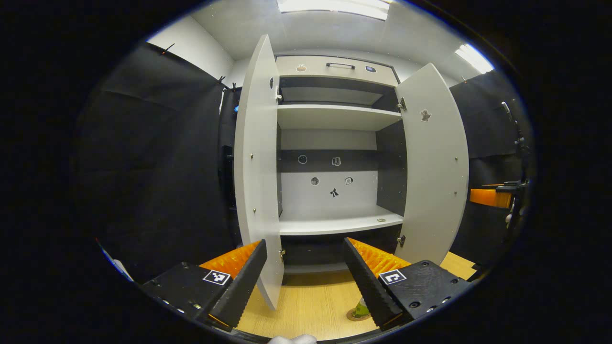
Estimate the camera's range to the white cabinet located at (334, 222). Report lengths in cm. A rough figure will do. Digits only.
53

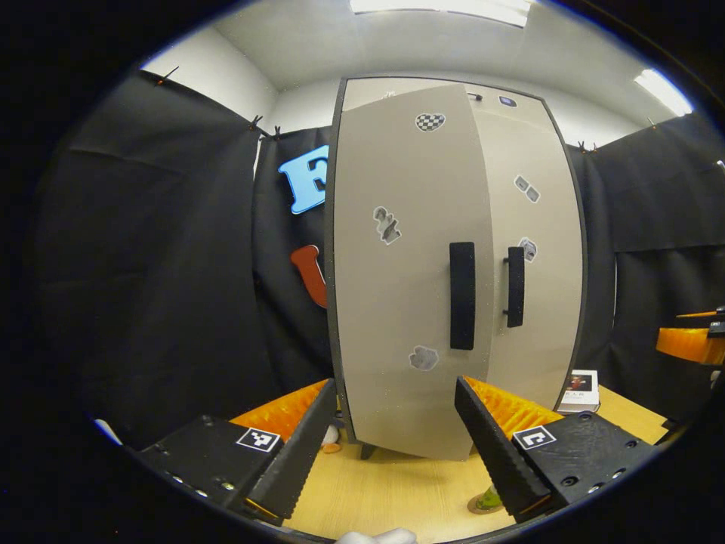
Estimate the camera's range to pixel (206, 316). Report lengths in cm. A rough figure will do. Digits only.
68

